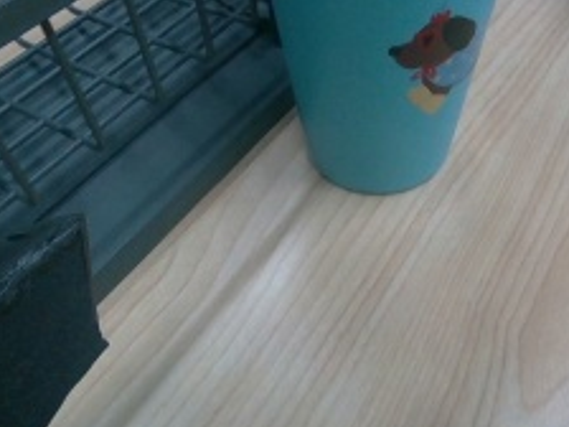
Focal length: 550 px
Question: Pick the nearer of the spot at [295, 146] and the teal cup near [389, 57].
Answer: The teal cup near [389, 57] sits closer.

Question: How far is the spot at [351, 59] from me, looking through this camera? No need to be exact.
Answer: About 16 cm.

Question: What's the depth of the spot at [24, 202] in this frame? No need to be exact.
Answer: Looks like 19 cm.

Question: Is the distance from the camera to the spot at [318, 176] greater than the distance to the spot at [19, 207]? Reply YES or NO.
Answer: YES

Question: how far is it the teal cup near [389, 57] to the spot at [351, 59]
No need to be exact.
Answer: Approximately 1 cm.

